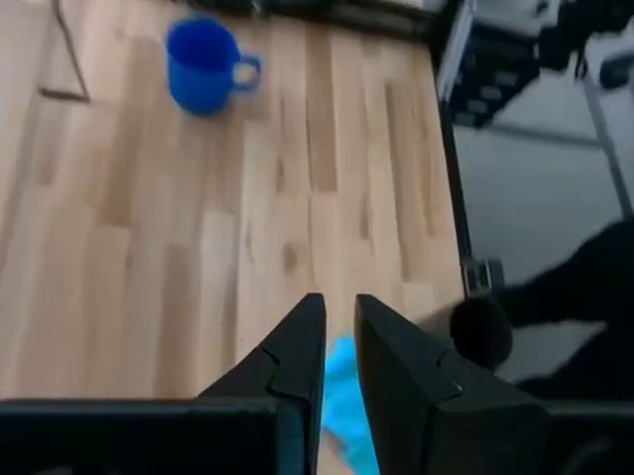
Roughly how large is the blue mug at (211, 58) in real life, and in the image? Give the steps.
Actual span ≈ 11.2 cm
Opposite edges: (174, 98), (233, 36)
Span in pixels = √((233 − 174)² + (98 − 36)²) = 86 px
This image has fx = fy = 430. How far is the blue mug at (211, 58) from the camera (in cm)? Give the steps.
Depth = focal length × actual span / span in pixels = 430 × 11.2 / 86 = 56.0 cm
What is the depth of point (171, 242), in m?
0.53
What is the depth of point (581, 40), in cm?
73.7
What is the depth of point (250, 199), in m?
0.57
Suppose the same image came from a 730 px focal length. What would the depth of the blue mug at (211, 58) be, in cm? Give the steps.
Depth = focal length × actual span / span in pixels = 730 × 11.2 / 86 = 95.1 cm
